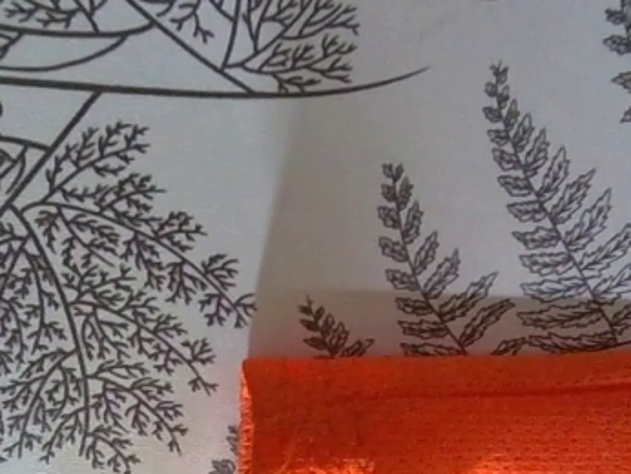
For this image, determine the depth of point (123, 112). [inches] 3.4
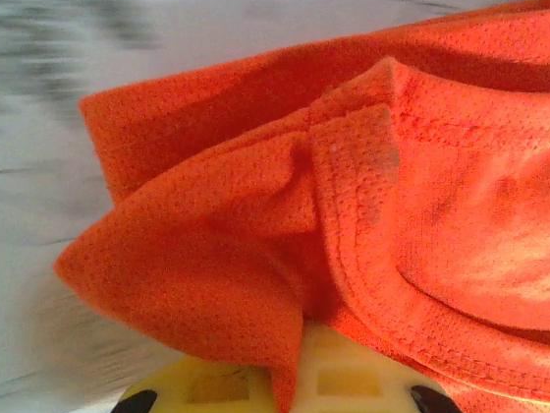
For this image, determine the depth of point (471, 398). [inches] 4.5
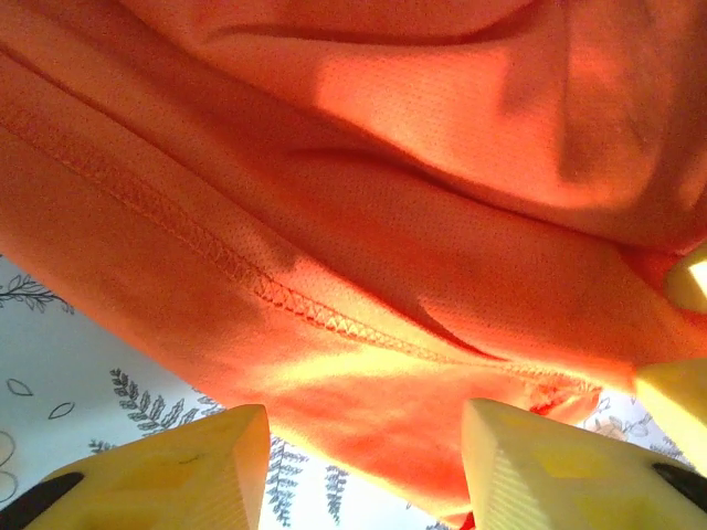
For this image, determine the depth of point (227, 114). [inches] 4.6
